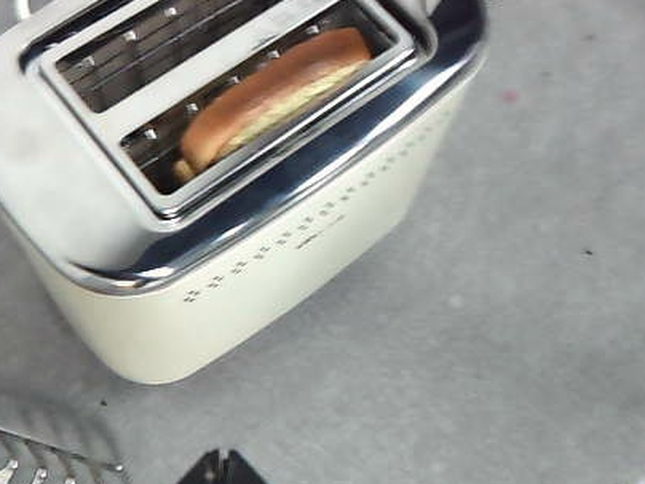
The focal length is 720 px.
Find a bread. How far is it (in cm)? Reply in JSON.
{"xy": [321, 63], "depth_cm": 32.4}
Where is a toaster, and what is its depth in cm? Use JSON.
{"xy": [165, 270], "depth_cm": 30.2}
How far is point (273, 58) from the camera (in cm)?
34.2
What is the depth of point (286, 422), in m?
0.46
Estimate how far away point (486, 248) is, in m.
0.50
